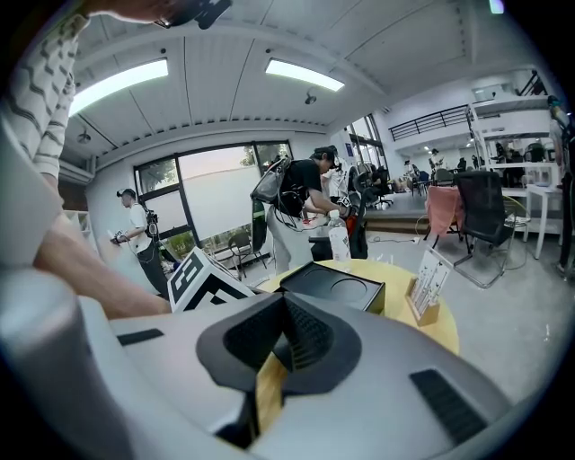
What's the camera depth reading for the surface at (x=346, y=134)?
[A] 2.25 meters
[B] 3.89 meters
B
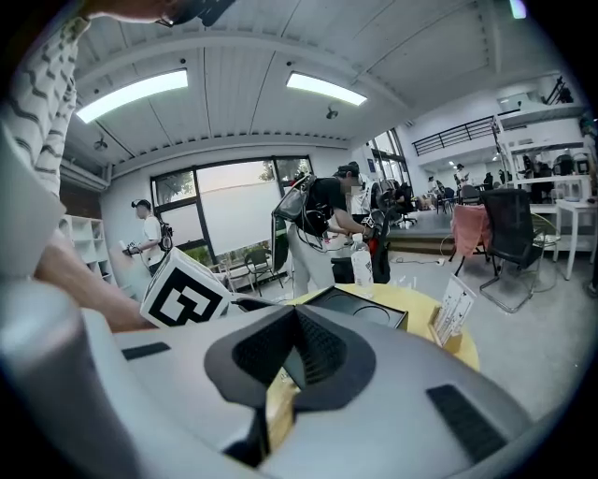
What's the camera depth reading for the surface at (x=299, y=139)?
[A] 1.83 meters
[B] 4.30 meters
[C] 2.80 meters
C
